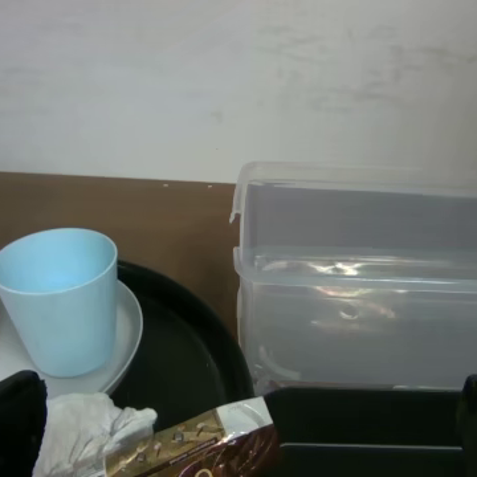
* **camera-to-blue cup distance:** 310 mm.
